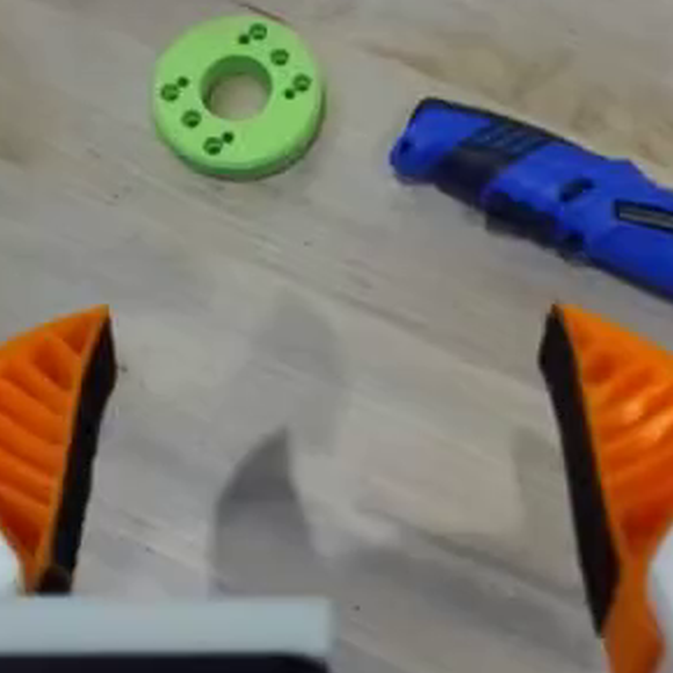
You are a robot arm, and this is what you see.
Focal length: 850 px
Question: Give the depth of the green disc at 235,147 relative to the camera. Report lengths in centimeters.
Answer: 44 centimeters.

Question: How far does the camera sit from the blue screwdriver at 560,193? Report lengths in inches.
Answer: That's 16 inches.

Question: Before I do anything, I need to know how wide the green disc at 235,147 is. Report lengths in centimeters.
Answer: It's about 9 centimeters across.

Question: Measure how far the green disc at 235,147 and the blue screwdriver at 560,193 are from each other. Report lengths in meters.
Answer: That's roughly 0.16 meters.

